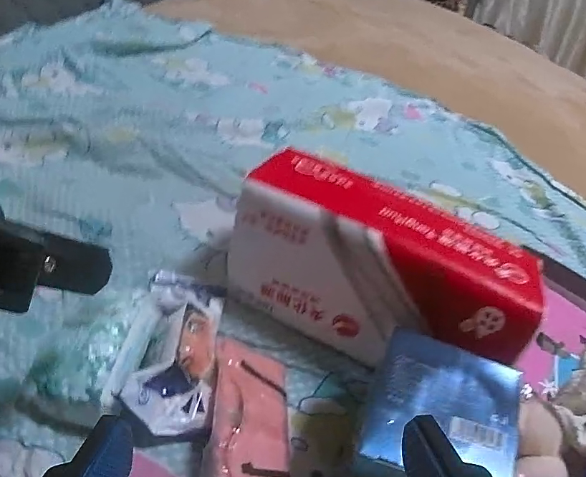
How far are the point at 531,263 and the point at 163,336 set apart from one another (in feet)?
0.699

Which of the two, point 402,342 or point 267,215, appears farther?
point 267,215

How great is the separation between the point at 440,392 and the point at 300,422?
0.280 ft

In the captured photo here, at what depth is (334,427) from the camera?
9.20 inches

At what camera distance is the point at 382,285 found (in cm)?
22.3

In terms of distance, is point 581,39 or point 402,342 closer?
point 402,342

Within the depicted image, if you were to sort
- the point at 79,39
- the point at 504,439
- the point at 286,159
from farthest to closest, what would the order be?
1. the point at 79,39
2. the point at 286,159
3. the point at 504,439

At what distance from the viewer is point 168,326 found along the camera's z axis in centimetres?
22.6

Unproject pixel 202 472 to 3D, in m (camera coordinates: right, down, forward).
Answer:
(-0.043, 0.111, 0.188)

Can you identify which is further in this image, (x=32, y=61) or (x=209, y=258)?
(x=32, y=61)

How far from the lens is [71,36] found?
1.736 feet

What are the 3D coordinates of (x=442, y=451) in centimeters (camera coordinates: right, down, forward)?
(3.7, 5.0, 9.3)

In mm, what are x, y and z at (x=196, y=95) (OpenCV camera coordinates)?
(-110, -170, 495)

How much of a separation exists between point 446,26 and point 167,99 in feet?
3.598

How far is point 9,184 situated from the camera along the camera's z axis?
30.7cm

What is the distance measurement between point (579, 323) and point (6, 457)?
42.4 cm

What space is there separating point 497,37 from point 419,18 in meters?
0.395

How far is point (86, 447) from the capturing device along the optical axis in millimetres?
90

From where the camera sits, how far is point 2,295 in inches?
3.44

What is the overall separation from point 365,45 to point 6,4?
0.634m

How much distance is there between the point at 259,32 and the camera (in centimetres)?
71.3

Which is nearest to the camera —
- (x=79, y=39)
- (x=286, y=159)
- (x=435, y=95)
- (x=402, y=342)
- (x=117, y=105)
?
(x=402, y=342)

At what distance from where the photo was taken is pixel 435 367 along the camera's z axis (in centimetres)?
19.4
